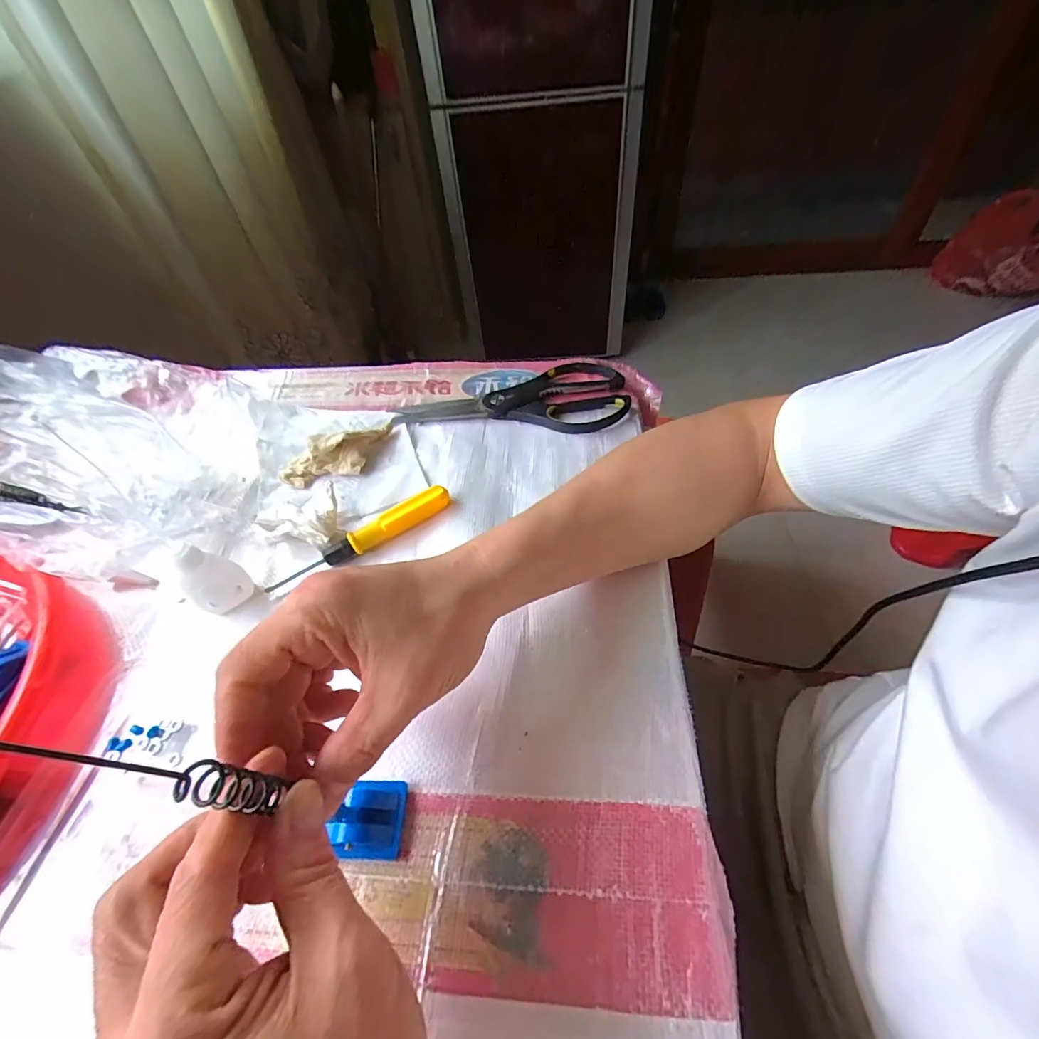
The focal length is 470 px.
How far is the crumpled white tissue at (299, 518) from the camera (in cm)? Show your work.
Opposite edges: (255, 522), (335, 489)
Real size across the view ≈ 6.6 cm
Size in pixels = √((335 − 255)² + (522 − 489)²) = 87 px
Depth = focal length × real size ÷ size in pixels = 470 × 6.6 ÷ 87 = 35.7 cm
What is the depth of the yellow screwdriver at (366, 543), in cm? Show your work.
Opposite edges: (265, 593), (448, 492)
Real size across the view ≈ 15.6 cm
Size in pixels = √((448 − 265)² + (593 − 492)²) = 209 px
Depth = focal length × real size ÷ size in pixels = 470 × 15.6 ÷ 209 = 35.1 cm
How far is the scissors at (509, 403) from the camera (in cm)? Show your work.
Opposite edges: (400, 410), (629, 409)
Real size across the view ≈ 21.8 cm
Size in pixels = √((629 − 400)² + (410 − 409)²) = 229 px
Depth = focal length × real size ÷ size in pixels = 470 × 21.8 ÷ 229 = 44.7 cm
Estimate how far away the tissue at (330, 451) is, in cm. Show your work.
Opposite edges: (283, 468), (384, 443)
Real size across the view ≈ 8.9 cm
Size in pixels = √((384 − 283)² + (468 − 443)²) = 104 px
Depth = focal length × real size ÷ size in pixels = 470 × 8.9 ÷ 104 = 40.2 cm
